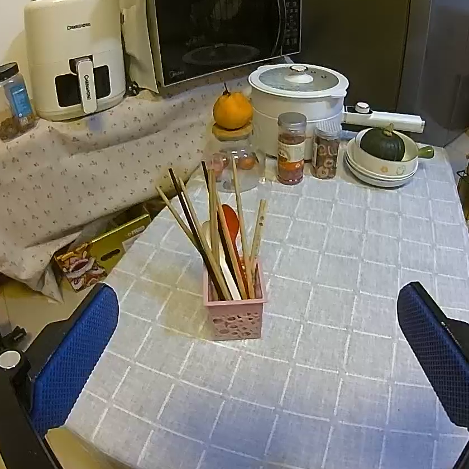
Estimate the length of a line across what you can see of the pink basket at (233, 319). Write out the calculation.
True size: about 7.2 cm
Opposite edges: (206, 307), (265, 299)
Size in the image = sqrt((265 - 206)^2 + (307 - 299)^2) = 60 px
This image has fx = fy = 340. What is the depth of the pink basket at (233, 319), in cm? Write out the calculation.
Depth = focal length * true size / size in the image = 340 * 7.2 / 60 = 40.8 cm
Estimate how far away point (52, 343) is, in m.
0.074
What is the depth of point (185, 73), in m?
0.762
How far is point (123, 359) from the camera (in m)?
0.417
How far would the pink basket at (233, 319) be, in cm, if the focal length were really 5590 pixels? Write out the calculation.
Depth = focal length * true size / size in the image = 5590 * 7.2 / 60 = 670.8 cm
